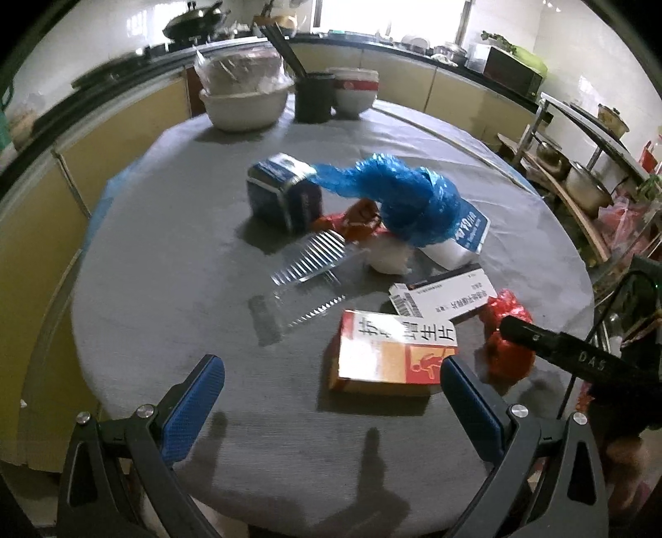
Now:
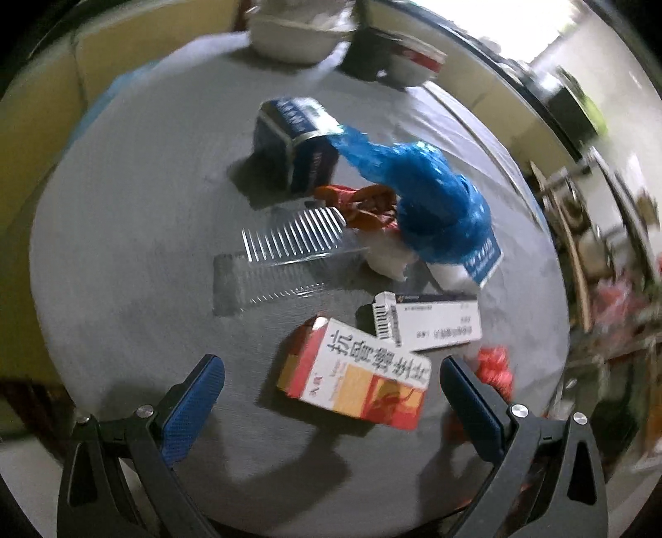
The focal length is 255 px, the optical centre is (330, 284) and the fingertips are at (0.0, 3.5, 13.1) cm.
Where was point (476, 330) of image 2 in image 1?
[491, 292]
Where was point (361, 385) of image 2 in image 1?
[398, 355]
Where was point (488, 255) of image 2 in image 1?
[475, 225]
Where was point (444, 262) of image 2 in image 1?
[433, 242]
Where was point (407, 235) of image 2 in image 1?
[395, 231]
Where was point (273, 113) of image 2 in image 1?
[258, 175]
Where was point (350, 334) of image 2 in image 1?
[375, 318]
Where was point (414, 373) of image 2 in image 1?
[441, 334]
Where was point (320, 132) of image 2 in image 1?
[299, 176]
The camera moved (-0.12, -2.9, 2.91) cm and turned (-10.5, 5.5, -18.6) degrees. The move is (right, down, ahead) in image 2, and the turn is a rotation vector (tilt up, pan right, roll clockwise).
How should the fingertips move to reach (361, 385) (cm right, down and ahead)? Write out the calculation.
Same point in image 1: (398, 355)
Lens distortion: small
With the camera's turn undone = (398, 355) rotated by (10.5, -5.5, 18.6) degrees = (353, 320)
Shift in y = 320 − 385 = -65 px
Pixels from centre = 320 − 284 = 36 px
Depth = (focal length × move down − pixels from centre × move ahead) ÷ shift = (255 × (-2.9) − 36 × 2.91) ÷ (-65) = (-739.5 − 104.76) ÷ (-65) = -844.26 ÷ (-65) = 13.0 cm
Right of the camera ≈ 1.7 cm
Down from the camera ≈ 5.5 cm
From the fingertips = (right, down, depth) − fingertips = (1.7, 5.5, 13.0) − (0.0, 3.5, 13.1) = (1.7, 2.0, -0.1) cm
Is that point where the fingertips would close? no
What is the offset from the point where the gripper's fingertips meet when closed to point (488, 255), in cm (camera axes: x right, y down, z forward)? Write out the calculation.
Same point in image 1: (475, 225)
Lens distortion: too large to triangulate
Depth by eye ≈ 21.6 cm
Right of the camera ≈ 15.6 cm
Down from the camera ≈ -2.8 cm
From the fingertips = (right, down, depth) − fingertips = (15.6, -2.8, 21.6) − (0.0, 3.5, 13.1) = (15.6, -6.3, 8.5) cm
Is that point where the fingertips would close? no
